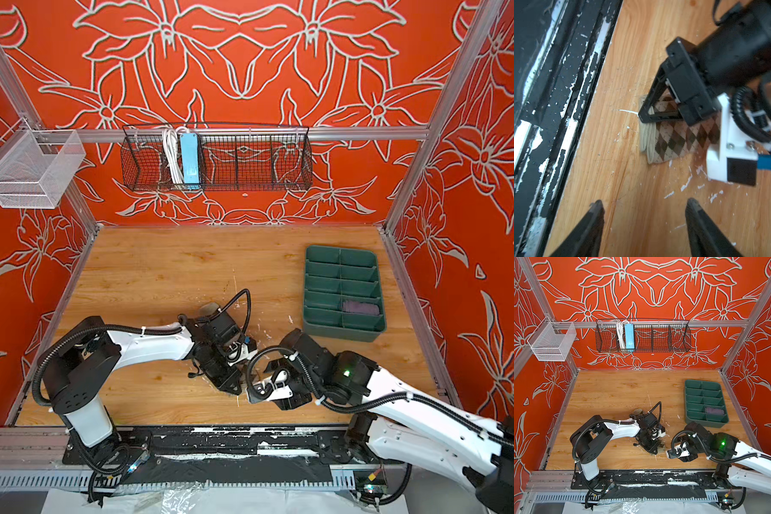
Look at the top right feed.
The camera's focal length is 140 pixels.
Distance from the claw tips to the beige argyle sock seen at (678, 137) is estimated at 14.4 cm.
